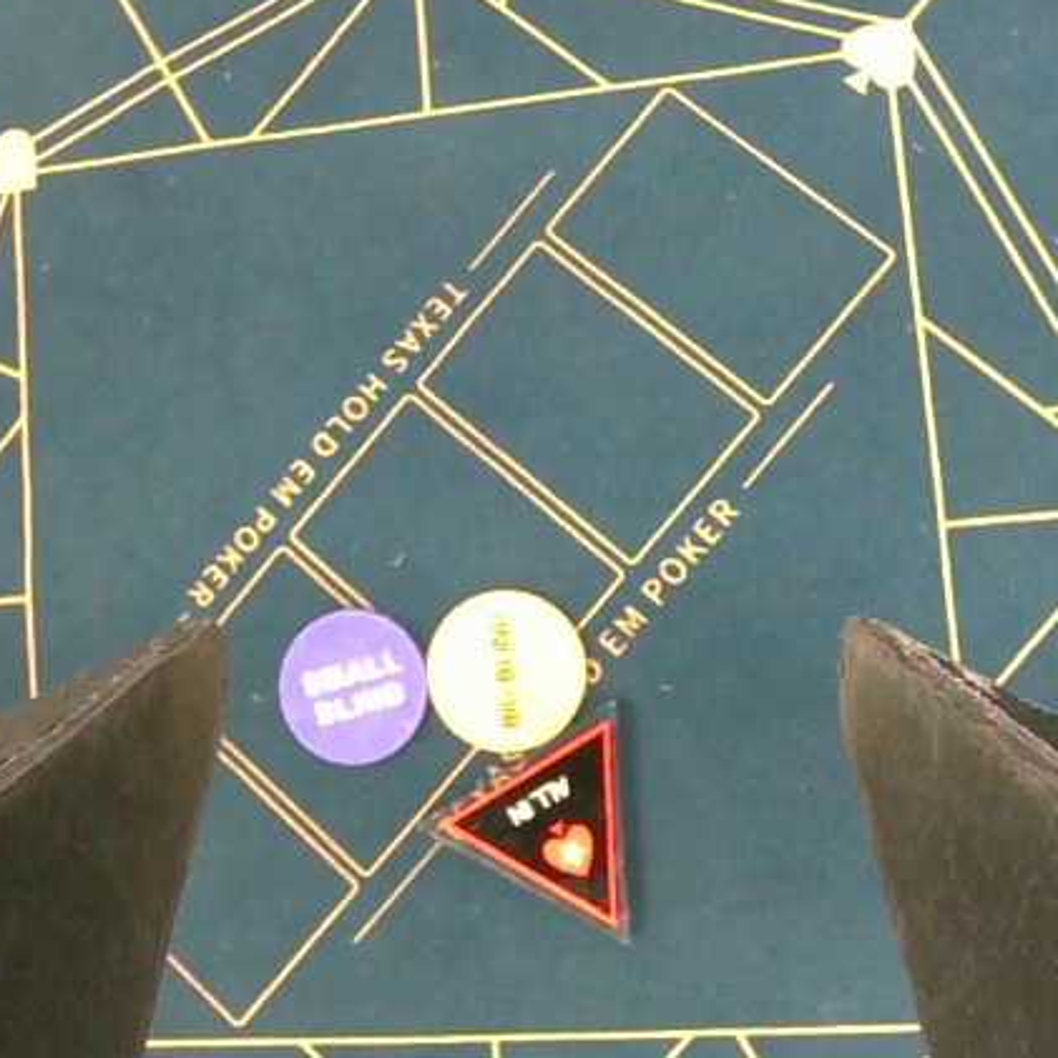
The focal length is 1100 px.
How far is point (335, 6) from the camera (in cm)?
35.9
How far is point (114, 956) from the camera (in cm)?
11.0
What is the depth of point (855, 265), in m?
0.327
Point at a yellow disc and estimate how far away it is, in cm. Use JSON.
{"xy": [503, 654], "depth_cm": 33.1}
